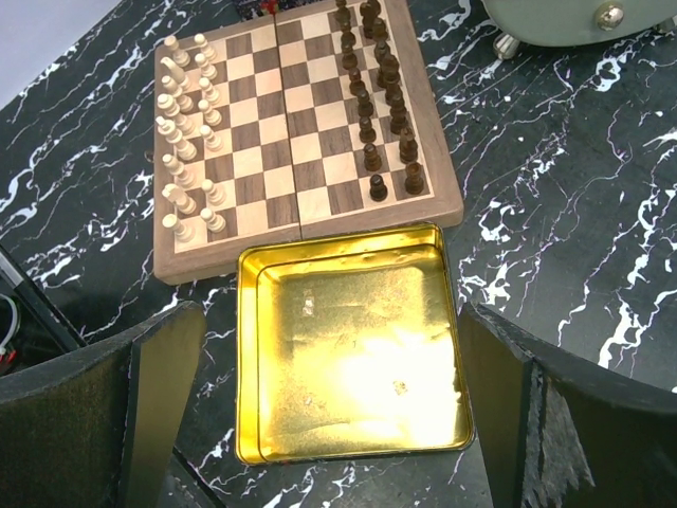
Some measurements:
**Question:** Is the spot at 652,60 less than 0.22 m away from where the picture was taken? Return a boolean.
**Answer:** false

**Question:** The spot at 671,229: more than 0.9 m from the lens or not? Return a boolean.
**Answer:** false

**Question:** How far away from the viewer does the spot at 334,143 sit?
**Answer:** 0.438 m

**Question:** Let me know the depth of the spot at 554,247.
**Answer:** 0.387 m

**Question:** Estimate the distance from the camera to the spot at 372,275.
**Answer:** 0.405 m

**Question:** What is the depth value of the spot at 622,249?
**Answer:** 0.375 m

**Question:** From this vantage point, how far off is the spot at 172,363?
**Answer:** 0.126 m

